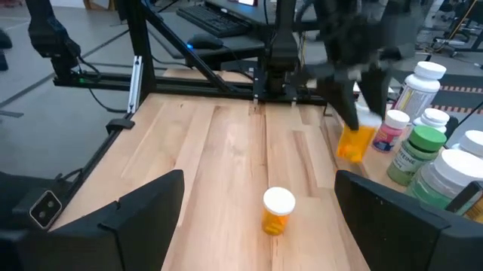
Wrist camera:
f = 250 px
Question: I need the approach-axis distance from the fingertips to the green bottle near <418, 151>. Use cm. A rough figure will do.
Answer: 25

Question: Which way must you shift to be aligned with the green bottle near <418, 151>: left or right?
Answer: right

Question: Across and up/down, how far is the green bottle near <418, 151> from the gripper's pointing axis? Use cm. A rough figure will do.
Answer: 27 right; 10 down

